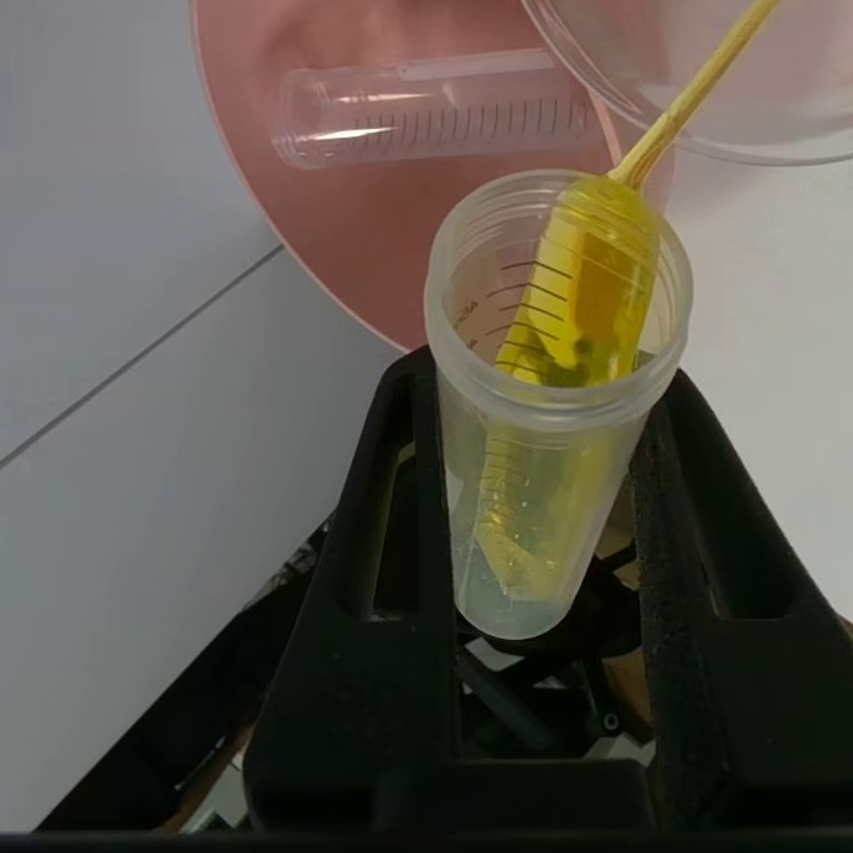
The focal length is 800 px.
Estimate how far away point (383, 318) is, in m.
0.281
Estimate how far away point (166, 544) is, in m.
0.528
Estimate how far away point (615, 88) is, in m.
0.129
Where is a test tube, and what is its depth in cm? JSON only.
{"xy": [472, 104], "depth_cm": 24.6}
